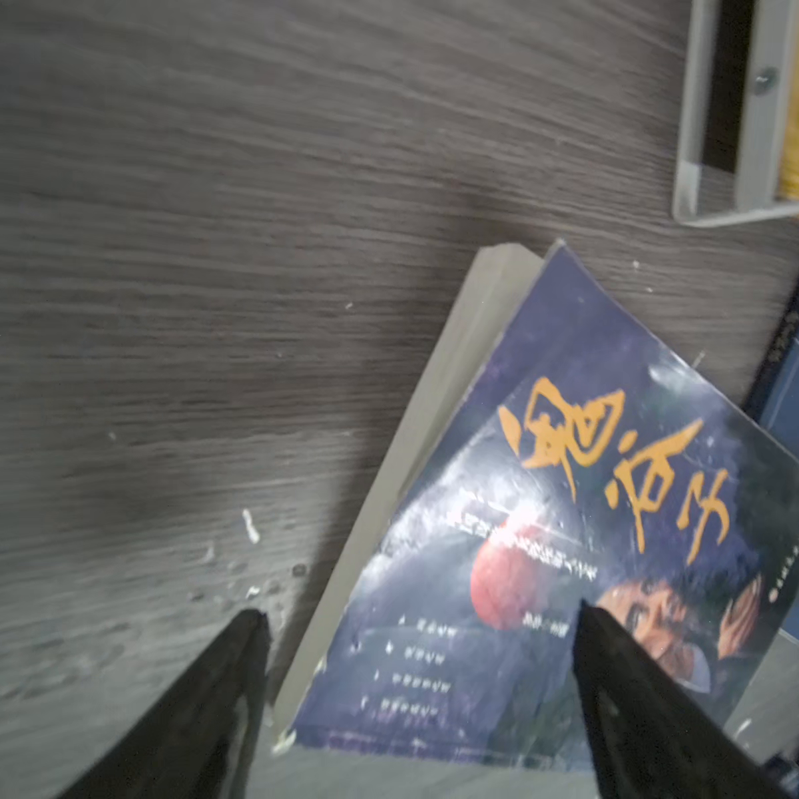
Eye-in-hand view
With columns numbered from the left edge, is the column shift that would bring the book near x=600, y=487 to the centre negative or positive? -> negative
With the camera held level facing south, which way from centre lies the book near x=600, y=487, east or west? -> west
